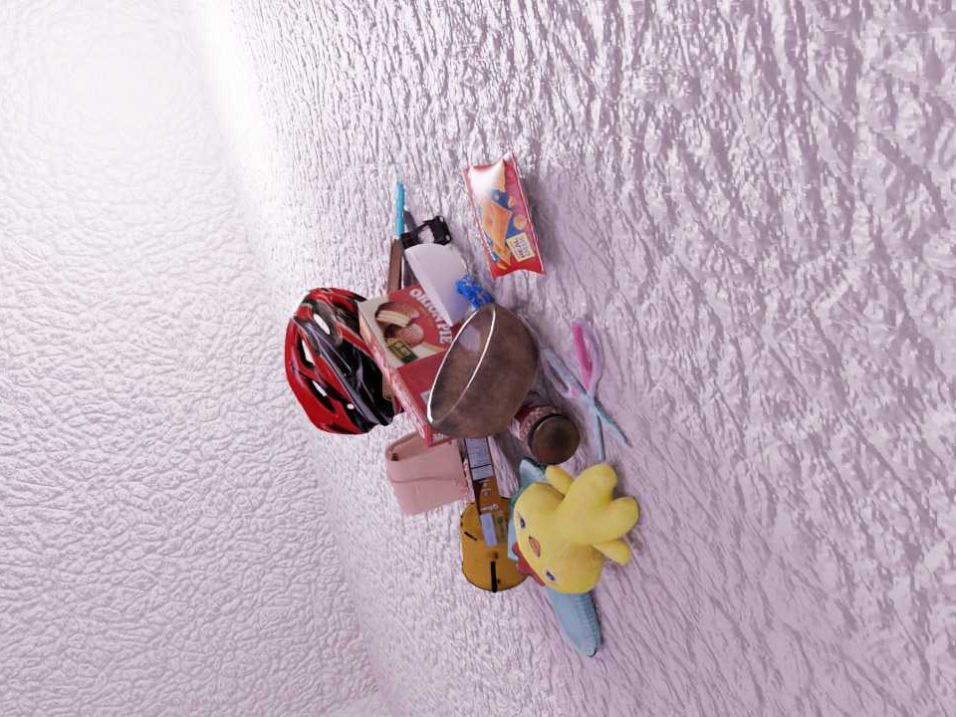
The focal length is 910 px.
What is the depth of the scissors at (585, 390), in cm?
96.8
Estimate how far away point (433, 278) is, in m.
1.152
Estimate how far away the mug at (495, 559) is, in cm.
127.7
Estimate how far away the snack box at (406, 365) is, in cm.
120.6
